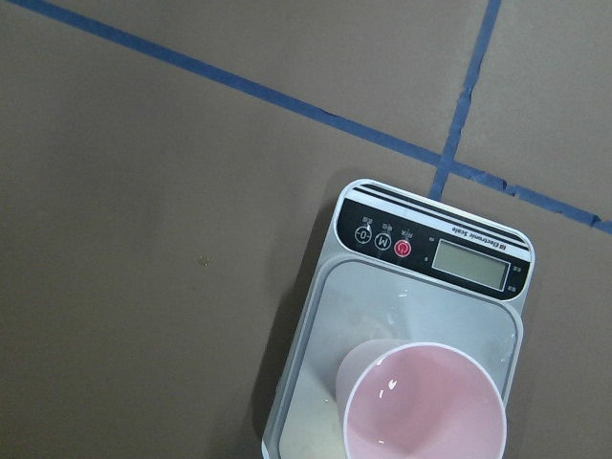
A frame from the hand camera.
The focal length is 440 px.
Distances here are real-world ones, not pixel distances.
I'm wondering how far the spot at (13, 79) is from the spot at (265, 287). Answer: 9.1 inches
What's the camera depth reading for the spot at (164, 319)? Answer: 12.2 inches
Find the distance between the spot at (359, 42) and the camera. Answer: 13.3 inches
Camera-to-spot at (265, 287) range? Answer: 12.5 inches
